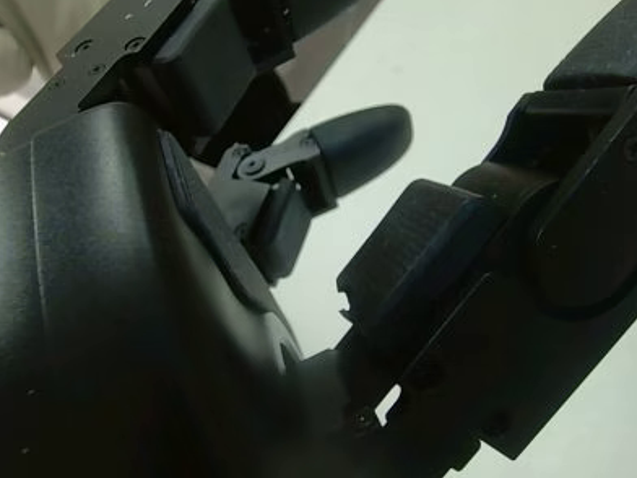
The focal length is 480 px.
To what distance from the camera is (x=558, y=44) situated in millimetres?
271

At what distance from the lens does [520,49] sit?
0.29m

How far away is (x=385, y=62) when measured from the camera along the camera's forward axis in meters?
0.42

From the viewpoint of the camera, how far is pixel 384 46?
17.41 inches

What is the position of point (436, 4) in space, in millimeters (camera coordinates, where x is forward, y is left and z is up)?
(403, -99, 197)

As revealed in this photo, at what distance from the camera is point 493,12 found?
0.33 metres

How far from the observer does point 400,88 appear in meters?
0.39

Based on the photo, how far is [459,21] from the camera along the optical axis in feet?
1.19

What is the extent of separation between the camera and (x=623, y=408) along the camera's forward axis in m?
0.17

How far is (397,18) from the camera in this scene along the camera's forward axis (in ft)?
1.46
